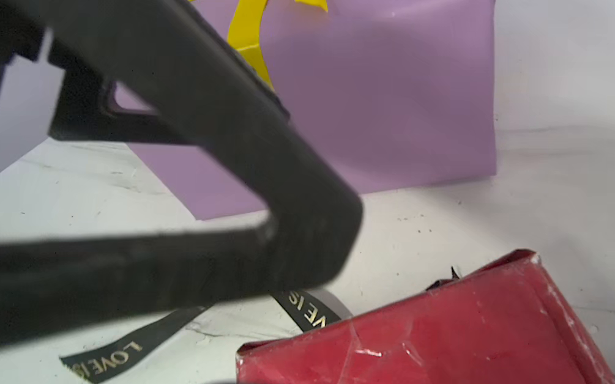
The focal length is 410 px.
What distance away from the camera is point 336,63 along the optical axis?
221 millimetres

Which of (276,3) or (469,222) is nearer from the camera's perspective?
(276,3)

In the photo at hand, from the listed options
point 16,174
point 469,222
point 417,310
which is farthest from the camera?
point 16,174

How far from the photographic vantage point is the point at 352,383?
0.152 m

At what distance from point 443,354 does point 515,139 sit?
0.201 metres

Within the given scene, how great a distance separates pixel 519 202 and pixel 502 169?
0.097 ft

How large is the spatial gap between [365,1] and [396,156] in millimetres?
95

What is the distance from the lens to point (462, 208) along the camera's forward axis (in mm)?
271

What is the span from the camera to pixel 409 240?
271mm

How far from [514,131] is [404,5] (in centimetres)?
15.1

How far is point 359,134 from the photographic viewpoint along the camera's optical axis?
0.842 feet

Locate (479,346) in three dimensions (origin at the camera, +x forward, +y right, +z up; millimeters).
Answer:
(142, 63, -52)

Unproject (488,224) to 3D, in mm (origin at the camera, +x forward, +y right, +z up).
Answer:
(257, 118, -20)

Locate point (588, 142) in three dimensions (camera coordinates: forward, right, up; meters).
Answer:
(0.266, 0.195, 0.032)

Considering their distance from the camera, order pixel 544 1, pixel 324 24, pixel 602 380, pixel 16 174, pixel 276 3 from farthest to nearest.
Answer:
pixel 16 174
pixel 544 1
pixel 276 3
pixel 324 24
pixel 602 380

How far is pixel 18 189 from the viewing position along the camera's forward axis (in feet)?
1.592

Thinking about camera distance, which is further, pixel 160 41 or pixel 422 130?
pixel 422 130

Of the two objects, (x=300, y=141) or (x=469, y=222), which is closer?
(x=300, y=141)

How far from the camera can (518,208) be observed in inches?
10.08

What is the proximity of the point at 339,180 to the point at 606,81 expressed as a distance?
0.329 meters

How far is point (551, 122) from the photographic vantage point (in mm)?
288

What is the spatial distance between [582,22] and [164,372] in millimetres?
418

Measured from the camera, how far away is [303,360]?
0.538 ft
